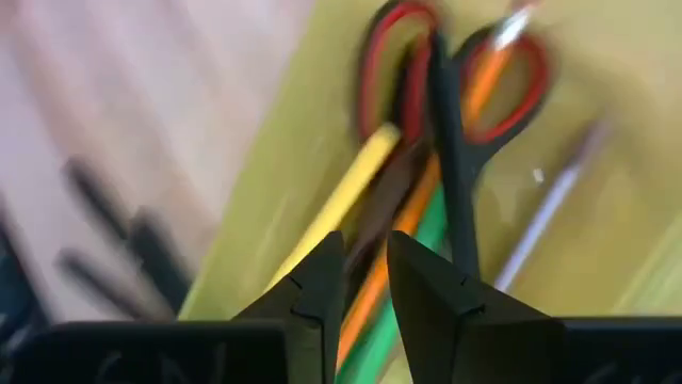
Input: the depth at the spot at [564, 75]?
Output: Around 0.143 m.
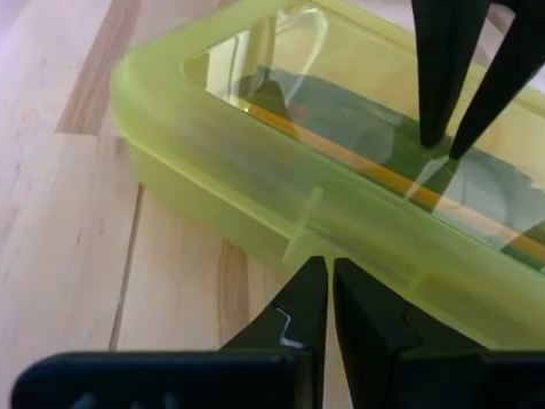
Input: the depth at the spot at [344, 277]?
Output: Around 0.088 m.
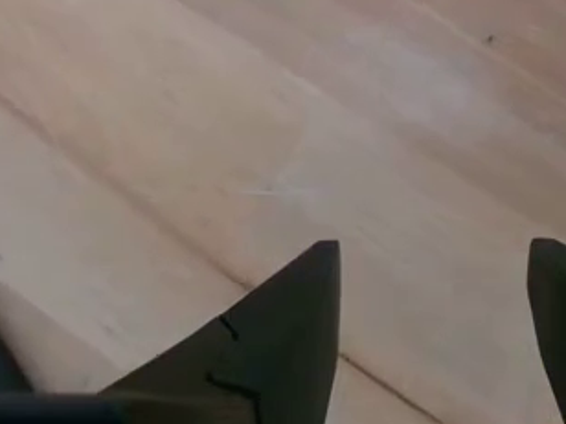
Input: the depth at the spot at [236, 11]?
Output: Around 0.133 m.
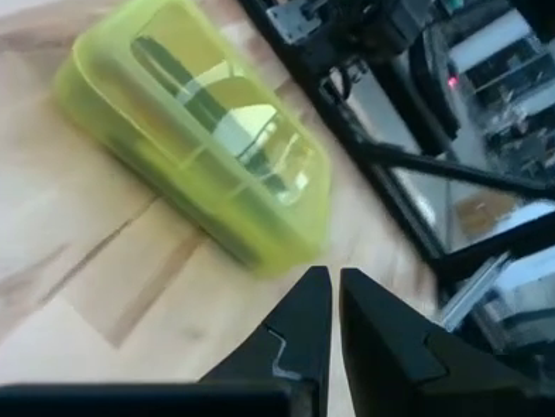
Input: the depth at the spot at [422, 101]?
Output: Around 0.880 m.
